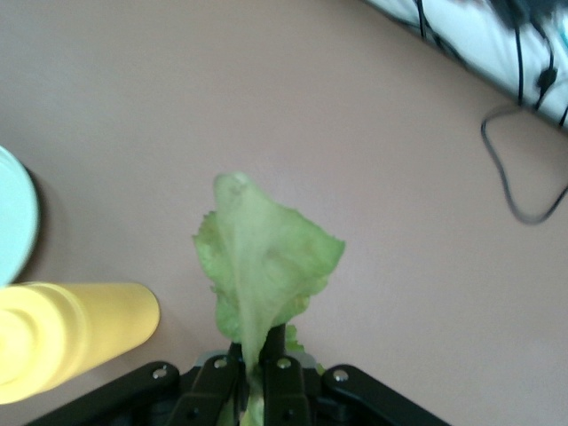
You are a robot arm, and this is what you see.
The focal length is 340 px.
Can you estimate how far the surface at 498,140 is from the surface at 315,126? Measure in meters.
About 0.215 m
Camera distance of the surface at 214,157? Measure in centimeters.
About 38.1 cm
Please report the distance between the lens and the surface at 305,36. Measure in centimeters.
About 41.6 cm
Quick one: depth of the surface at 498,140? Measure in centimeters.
About 39.8 cm
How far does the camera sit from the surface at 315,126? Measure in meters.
About 0.393 m
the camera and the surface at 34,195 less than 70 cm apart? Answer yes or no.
Yes
